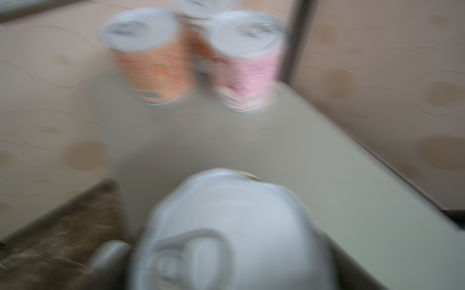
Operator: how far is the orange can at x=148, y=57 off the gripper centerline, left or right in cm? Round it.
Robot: Left by 7 cm.
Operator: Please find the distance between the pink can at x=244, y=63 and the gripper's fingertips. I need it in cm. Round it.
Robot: 12 cm.
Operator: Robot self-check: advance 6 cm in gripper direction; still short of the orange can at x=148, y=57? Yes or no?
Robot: Yes.
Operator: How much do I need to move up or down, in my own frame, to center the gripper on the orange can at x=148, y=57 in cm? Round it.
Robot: Up by 9 cm.
